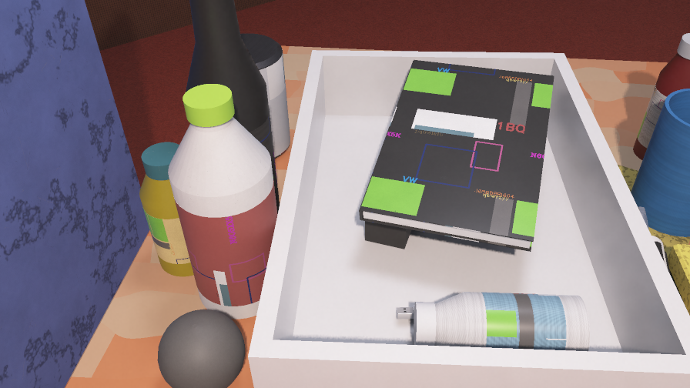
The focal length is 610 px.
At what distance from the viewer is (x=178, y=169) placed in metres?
0.389

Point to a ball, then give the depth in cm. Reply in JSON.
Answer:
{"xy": [201, 351], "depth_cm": 37.6}

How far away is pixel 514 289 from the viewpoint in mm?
474

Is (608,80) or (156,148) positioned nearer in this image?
(156,148)

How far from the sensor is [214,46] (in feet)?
1.356

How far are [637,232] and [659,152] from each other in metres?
0.114

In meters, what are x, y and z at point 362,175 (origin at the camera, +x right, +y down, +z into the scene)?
(0.017, -0.018, 0.588)

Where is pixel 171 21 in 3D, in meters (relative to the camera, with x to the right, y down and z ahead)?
(-0.768, -0.764, 2.676)

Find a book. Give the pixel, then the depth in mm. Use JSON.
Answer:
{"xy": [463, 155], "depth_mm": 496}

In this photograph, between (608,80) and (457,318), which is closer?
(457,318)

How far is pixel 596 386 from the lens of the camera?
0.344 meters

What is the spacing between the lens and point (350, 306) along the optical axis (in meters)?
0.463

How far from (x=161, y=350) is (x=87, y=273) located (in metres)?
0.549

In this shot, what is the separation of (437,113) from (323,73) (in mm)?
155

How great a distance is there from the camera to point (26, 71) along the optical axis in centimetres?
70.6

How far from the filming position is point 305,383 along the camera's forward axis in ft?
1.179

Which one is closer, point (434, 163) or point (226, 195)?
point (226, 195)

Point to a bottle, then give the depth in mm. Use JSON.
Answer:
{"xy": [504, 322], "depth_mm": 397}

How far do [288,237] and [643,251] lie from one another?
0.784 feet

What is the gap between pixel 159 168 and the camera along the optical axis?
17.06 inches
